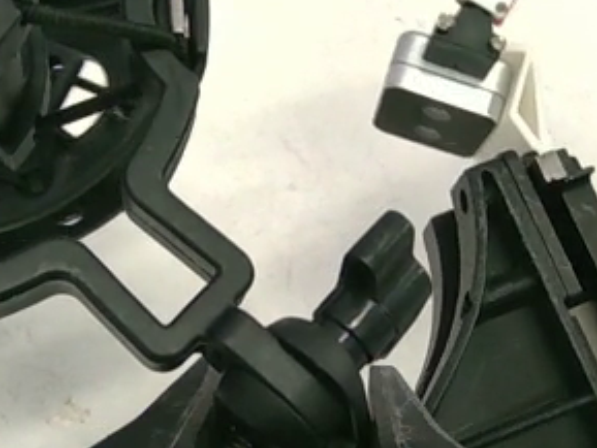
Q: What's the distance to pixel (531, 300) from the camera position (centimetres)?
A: 24.1
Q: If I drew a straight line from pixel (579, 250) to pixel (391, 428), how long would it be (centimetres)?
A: 15.4
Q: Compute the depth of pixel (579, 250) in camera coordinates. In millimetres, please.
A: 239
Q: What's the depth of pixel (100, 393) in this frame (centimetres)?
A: 40.6
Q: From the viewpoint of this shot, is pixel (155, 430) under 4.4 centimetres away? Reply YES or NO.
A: NO
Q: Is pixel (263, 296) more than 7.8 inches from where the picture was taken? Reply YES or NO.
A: YES
